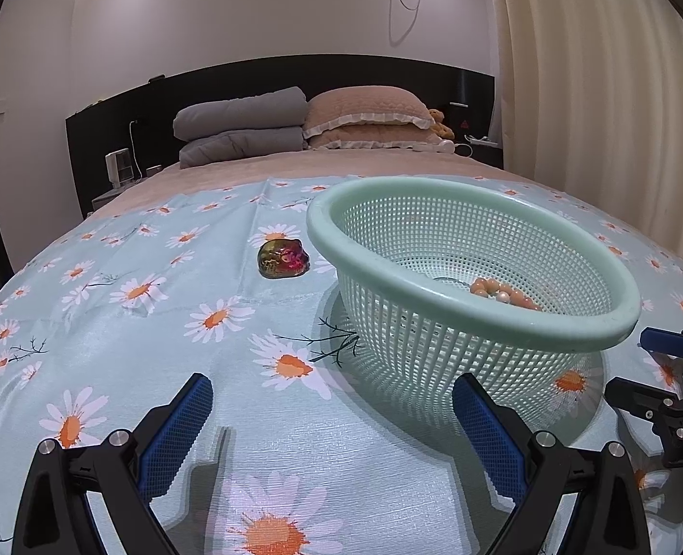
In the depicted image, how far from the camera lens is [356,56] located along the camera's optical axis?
1434 mm

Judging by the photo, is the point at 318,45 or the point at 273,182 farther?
the point at 318,45

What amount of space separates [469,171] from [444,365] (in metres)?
0.803

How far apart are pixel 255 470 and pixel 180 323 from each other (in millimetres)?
129

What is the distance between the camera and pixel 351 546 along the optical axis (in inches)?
3.13

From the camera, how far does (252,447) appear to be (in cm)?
11.4

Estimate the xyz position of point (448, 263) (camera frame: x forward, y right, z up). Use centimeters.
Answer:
(26.2, 9.8, 1.4)

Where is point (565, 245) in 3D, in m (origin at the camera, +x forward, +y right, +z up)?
(0.185, 0.176, 0.027)

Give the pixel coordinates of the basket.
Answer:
(472, 286)

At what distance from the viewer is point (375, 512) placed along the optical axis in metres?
0.092

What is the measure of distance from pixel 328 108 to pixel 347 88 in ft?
0.737

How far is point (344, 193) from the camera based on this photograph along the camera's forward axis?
19.3 centimetres

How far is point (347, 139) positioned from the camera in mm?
1343

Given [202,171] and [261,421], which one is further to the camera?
[202,171]

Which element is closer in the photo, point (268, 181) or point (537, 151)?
point (268, 181)

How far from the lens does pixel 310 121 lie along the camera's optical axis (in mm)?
1288

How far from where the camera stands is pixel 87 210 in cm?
148.1

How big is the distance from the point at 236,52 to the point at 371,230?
182.5 cm
